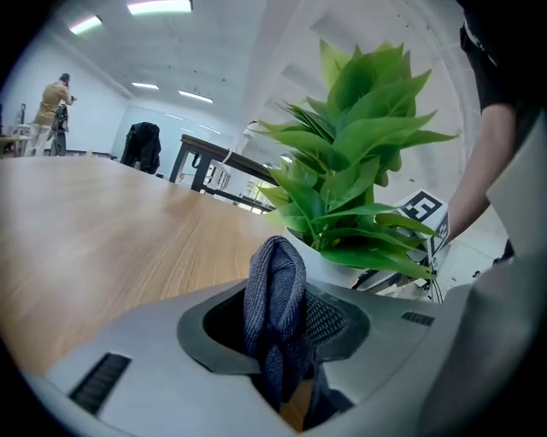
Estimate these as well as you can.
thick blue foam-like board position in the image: No thick blue foam-like board visible
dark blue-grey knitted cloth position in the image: (276,281)
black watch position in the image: Black watch not found
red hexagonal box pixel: No red hexagonal box in view
